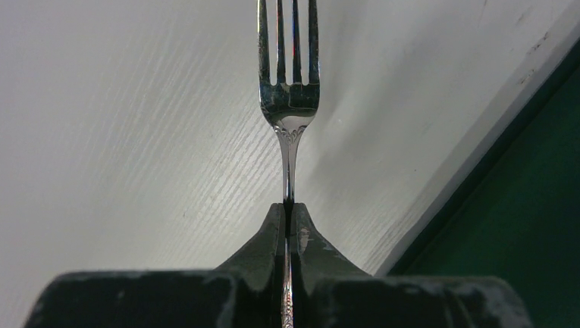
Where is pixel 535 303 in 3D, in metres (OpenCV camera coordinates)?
(0.134, 0.076, 0.174)

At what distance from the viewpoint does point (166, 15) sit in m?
0.184

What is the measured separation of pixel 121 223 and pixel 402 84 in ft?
0.635

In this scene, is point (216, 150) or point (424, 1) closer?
point (424, 1)

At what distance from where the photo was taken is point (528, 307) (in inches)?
6.88

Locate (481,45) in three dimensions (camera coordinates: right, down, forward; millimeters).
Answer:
(94, -59, 160)

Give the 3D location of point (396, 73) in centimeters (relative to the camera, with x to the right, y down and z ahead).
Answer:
(5.5, -4.7, 16.9)

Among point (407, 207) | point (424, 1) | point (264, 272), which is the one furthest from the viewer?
point (407, 207)

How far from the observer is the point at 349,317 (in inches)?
1.18

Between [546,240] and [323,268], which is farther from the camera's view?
[546,240]

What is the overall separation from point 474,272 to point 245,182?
0.137 meters

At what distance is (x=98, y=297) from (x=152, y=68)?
18.4cm

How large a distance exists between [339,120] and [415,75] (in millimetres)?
45

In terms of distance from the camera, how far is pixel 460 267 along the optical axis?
0.575 feet

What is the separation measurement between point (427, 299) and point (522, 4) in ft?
0.589

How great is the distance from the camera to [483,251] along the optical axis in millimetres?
172

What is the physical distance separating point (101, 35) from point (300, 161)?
138 millimetres

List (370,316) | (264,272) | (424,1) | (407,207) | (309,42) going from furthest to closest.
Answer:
(407,207)
(424,1)
(309,42)
(264,272)
(370,316)

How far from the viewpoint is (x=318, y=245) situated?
0.307 ft

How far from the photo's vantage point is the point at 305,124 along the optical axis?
143 millimetres

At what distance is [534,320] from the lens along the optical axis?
0.175m

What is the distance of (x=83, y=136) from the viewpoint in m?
0.208

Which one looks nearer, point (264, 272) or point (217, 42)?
point (264, 272)
